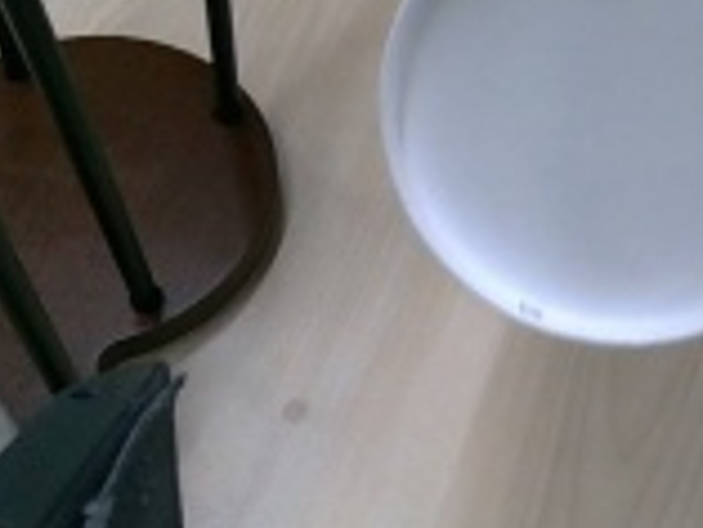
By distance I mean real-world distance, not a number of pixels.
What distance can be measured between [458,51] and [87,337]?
0.511 feet

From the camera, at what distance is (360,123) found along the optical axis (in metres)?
0.293

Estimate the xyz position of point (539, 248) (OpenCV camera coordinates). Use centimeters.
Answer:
(2.3, -0.2, 11.6)

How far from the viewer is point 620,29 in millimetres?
104

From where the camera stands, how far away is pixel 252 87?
302 mm

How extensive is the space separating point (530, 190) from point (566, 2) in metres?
0.021

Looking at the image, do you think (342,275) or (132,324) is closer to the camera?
(132,324)

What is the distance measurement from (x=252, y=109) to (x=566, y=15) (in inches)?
7.29

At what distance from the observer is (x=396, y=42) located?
10.8cm

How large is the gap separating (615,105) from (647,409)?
0.493ft

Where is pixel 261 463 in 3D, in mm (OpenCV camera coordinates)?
(-21, 48, 232)

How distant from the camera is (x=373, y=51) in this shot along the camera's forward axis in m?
0.310

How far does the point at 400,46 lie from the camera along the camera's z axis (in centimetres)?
10.9

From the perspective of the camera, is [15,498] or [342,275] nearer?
[15,498]

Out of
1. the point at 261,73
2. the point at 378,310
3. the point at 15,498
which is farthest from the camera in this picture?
the point at 261,73

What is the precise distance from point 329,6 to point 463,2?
0.222m

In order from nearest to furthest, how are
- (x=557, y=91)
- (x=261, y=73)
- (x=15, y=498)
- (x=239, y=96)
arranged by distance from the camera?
1. (x=15, y=498)
2. (x=557, y=91)
3. (x=239, y=96)
4. (x=261, y=73)

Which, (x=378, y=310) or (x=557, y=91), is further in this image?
(x=378, y=310)

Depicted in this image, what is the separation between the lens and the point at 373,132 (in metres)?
0.291

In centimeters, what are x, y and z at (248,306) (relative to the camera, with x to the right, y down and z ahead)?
(-2.7, 1.2, 25.7)

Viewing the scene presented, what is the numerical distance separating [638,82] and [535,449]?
0.473ft

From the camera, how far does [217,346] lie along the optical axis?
0.250 metres

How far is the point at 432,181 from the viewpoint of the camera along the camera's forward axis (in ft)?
0.382
